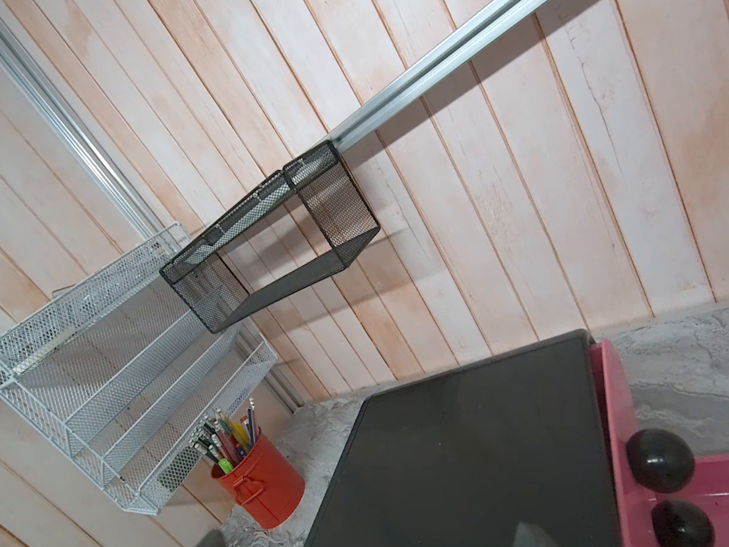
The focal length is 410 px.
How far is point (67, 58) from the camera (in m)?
0.700
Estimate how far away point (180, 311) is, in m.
0.740
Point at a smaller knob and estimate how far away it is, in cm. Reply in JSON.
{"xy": [661, 462], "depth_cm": 21.4}
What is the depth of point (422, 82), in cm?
47.3
